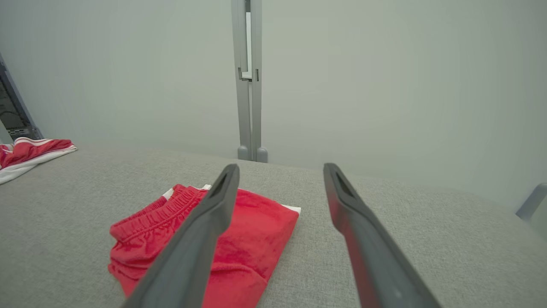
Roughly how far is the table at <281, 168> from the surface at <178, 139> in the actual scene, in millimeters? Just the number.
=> 531
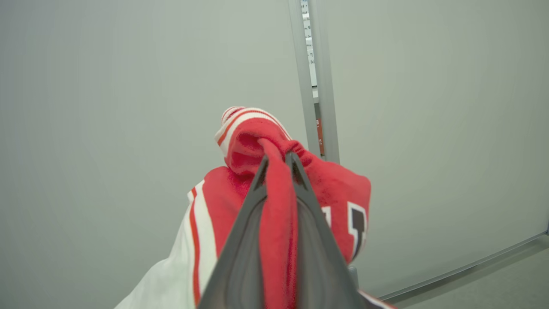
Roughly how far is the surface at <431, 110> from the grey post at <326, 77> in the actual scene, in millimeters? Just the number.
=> 328
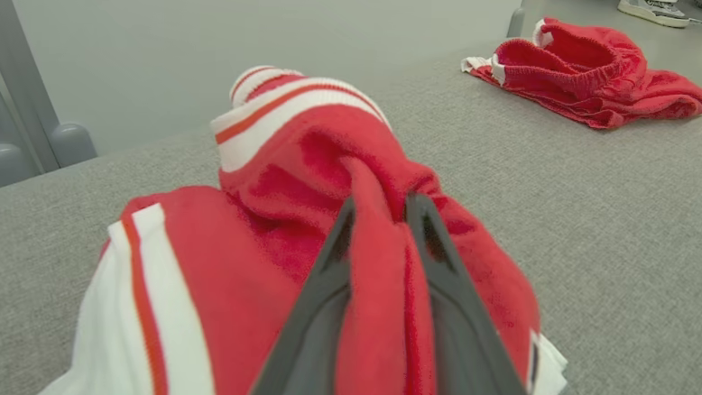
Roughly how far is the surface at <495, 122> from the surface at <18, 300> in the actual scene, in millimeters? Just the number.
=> 347
